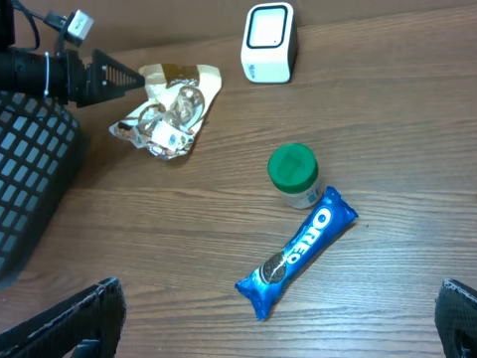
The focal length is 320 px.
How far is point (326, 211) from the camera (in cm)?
43.2
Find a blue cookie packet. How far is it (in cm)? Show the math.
Pixel: (333, 215)
Edges: (251, 301), (344, 202)
Span in the image = sqrt((344 - 251)**2 + (301 - 202)**2) = 136 px
Physical span ~ 17.9 cm
Distance = focal length * physical span / span in the image = 320 * 17.9 / 136 = 42.1 cm
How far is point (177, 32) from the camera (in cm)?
73.7
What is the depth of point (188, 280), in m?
0.48
